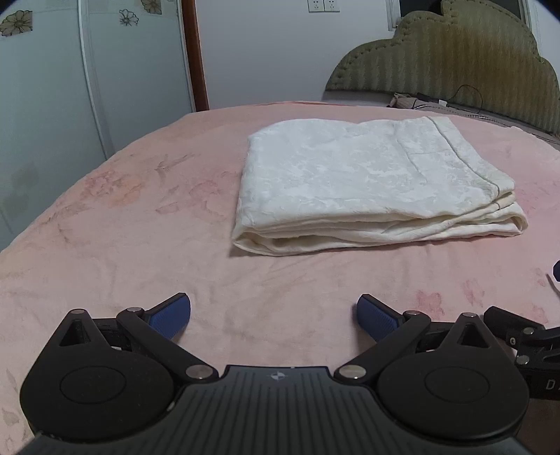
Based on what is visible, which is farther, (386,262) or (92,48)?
(92,48)

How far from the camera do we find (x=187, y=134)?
0.470 metres

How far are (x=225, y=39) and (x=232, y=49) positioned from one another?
0.257 feet

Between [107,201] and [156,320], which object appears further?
[107,201]

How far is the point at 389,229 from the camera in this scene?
0.177 m

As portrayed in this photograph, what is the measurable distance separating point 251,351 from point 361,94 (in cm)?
146.6

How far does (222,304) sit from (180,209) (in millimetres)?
131

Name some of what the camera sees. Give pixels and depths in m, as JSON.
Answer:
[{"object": "headboard", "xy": [455, 59], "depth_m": 0.932}, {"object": "pants", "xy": [374, 185], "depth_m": 0.207}, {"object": "pink blanket", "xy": [123, 228], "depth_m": 0.224}]

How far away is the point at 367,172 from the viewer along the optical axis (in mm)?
228

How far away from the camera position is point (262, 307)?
0.151m

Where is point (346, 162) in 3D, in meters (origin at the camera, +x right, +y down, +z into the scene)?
(0.068, -0.070, 0.242)

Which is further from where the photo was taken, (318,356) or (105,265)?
(105,265)

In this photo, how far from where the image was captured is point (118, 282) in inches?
6.58

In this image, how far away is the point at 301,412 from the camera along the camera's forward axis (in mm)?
48

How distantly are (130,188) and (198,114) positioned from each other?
451mm

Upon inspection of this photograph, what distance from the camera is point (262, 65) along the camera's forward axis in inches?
49.31

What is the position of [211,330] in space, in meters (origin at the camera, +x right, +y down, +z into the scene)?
(-0.037, 0.055, 0.138)

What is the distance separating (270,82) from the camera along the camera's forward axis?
1308mm
